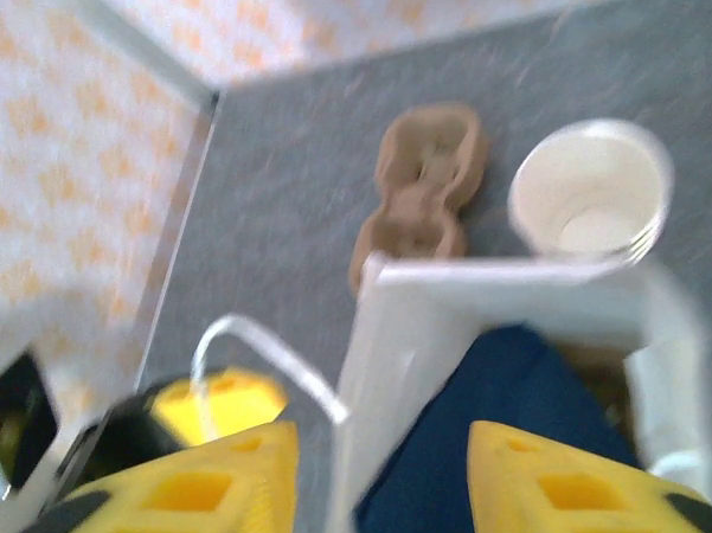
Q1. If the robot turned its wrist camera as little as possible so that the blue napkin @ <512, 379> ended up dead centre, would it turn left or right? Return JSON.
A1. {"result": "right"}

Q2. Relative to the brown pulp cup carrier @ <433, 152>, is a rightward gripper move in the camera view a move toward or away from it? Return JSON.
A2. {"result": "toward"}

